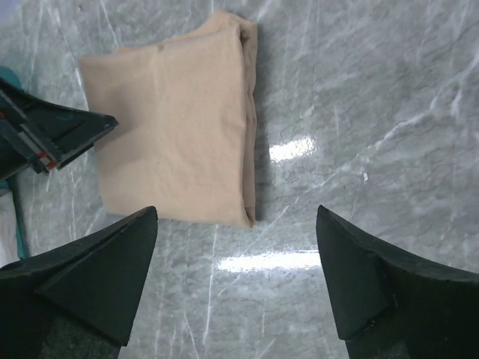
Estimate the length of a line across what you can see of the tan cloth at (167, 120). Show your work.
Real size ≈ 20.5 cm
Endpoints: (166, 216), (168, 40)
Size in pixels = sqrt((168 - 166)^2 + (216 - 40)^2) = 176 px
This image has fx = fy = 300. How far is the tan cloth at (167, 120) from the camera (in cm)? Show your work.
Distance from the camera = focal length * real size / size in pixels = 300 * 20.5 / 176 = 34.9 cm
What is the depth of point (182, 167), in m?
0.33
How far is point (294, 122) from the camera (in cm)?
30.2
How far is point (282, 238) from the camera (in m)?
0.32
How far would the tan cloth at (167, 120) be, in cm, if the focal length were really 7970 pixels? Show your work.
Distance from the camera = focal length * real size / size in pixels = 7970 * 20.5 / 176 = 928.3 cm
